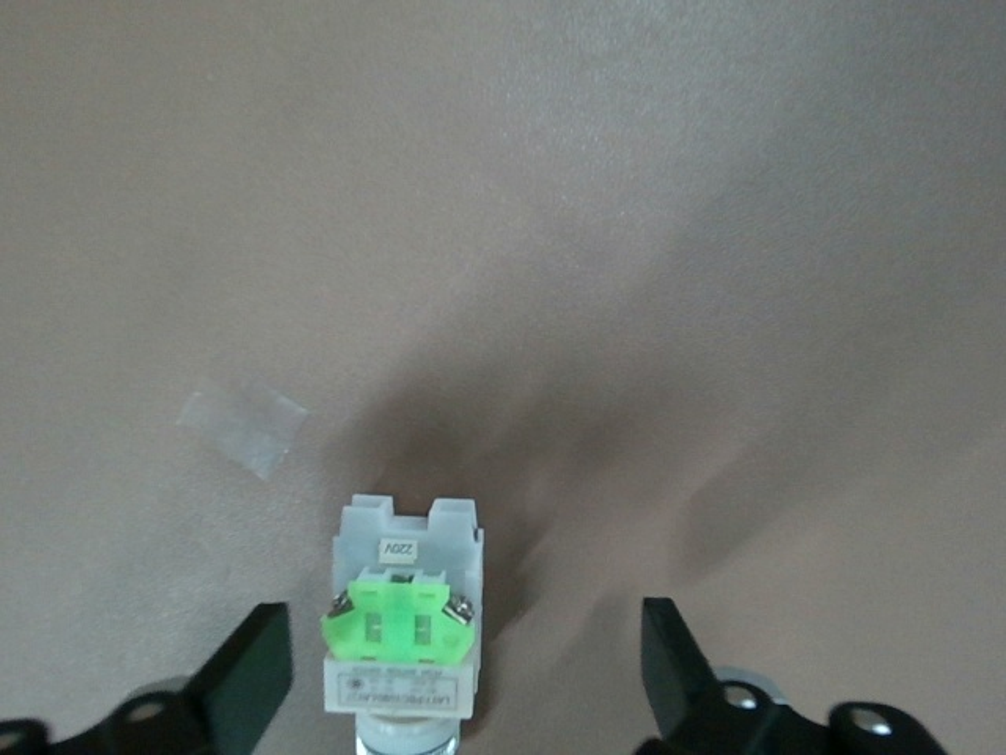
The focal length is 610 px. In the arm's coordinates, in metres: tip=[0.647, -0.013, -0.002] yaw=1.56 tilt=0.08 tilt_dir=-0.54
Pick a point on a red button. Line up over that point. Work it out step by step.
Red button: at (406, 618)
Spot straight below the gripper: (469, 614)
Gap right in the picture: about -0.013 m
Gap up in the picture: about 0.009 m
Picture right, in the arm's axes = (cos(yaw), sin(yaw)) = (cos(1.56), sin(1.56)) = (0.011, 1.000)
Picture up, in the arm's axes = (-sin(yaw), cos(yaw)) = (-1.000, 0.011)
Move = gap right * picture right + gap up * picture up = -0.013 * (0.011, 1.000) + 0.009 * (-1.000, 0.011) = (-0.009, -0.013) m
New position = tip + move = (0.647, -0.013) + (-0.009, -0.013) = (0.638, -0.026) m
Length of the move = sqrt((-0.009)^2 + (-0.013)^2) = 0.016 m
Lined up to begin with (within 0.02 m)? 0.016 < 0.02, so yes
